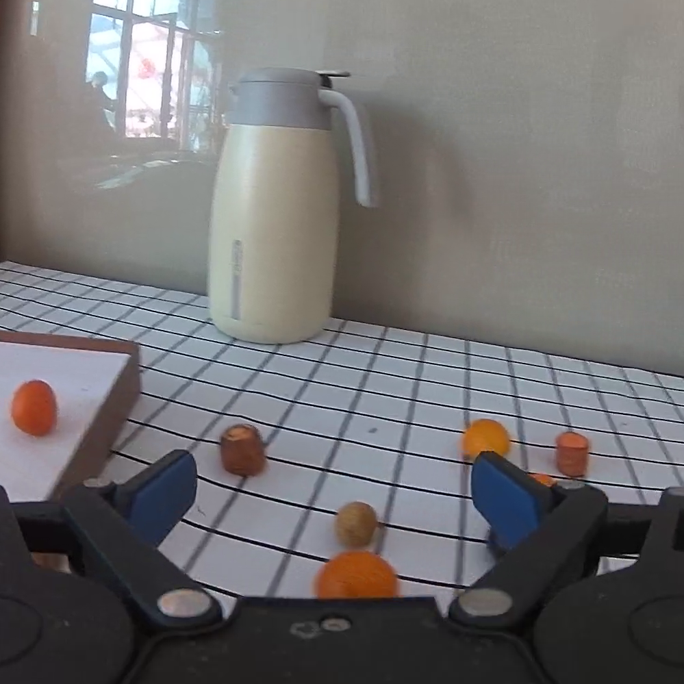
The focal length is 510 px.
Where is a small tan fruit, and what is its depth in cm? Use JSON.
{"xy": [357, 524], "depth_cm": 26.2}
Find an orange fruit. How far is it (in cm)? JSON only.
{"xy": [357, 576], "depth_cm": 21.2}
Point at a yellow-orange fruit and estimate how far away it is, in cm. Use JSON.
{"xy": [487, 439], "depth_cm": 34.2}
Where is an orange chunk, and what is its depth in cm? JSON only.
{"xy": [572, 452], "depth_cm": 33.8}
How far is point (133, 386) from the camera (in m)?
0.377
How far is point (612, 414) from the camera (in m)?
0.431
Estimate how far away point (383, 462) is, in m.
0.352
